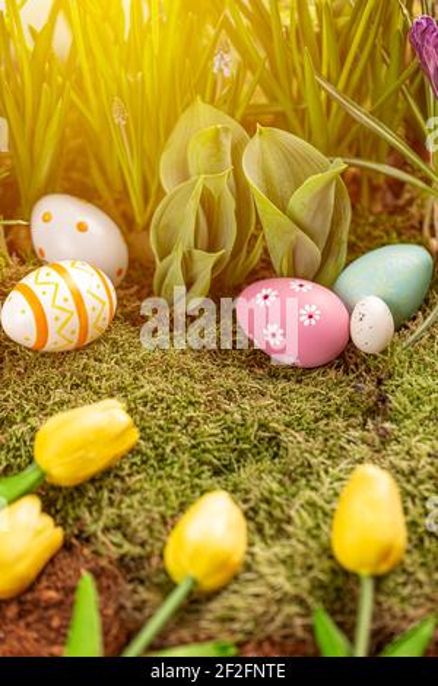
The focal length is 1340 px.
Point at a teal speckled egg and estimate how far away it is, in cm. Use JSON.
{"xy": [389, 279], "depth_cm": 68.6}
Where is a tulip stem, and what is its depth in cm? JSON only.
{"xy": [159, 619], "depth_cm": 54.9}
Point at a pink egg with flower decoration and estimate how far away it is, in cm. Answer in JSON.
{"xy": [294, 321], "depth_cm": 66.5}
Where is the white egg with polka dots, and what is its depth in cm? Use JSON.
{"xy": [78, 235], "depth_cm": 71.4}
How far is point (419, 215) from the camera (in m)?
0.793
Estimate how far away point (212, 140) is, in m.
0.679
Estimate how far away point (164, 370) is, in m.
0.677
